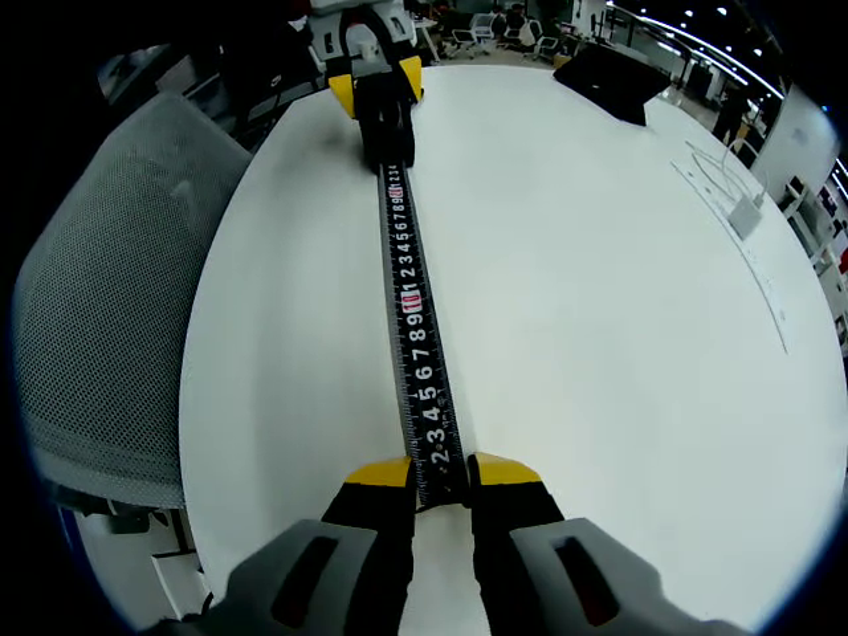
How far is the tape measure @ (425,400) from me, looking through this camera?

It's roughly 13.1 cm from the lens.

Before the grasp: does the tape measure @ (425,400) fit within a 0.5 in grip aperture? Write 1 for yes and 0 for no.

0

